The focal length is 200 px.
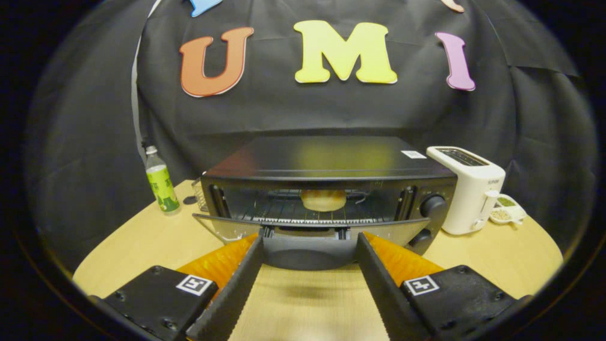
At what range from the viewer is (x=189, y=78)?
22.19 inches

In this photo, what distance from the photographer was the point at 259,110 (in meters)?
0.595

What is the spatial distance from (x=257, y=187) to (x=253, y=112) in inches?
18.05

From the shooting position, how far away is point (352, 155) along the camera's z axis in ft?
0.904

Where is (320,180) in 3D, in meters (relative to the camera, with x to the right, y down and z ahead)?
(0.018, 0.012, 0.206)

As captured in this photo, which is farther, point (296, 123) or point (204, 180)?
point (296, 123)

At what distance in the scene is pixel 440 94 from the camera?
53.0cm

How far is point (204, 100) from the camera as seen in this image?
59.0 centimetres

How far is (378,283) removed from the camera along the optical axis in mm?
85

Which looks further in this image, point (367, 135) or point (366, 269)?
point (367, 135)

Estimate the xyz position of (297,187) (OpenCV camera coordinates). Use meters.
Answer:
(-0.006, 0.021, 0.212)

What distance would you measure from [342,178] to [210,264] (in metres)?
0.156

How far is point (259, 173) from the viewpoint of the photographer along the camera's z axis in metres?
0.224

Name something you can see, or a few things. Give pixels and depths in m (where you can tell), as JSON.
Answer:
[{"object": "white toaster", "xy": [469, 188], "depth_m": 0.257}, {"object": "wire rack", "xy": [313, 215]}, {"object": "small dish", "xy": [506, 210]}, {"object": "toaster oven", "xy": [326, 182], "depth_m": 0.206}, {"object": "wooden table", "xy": [151, 243]}, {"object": "drink bottle", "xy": [160, 181], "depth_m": 0.396}]

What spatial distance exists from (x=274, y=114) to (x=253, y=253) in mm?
550

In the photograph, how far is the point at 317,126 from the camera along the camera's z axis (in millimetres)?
599

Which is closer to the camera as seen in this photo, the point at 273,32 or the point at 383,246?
the point at 383,246

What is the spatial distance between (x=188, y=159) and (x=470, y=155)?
899 millimetres
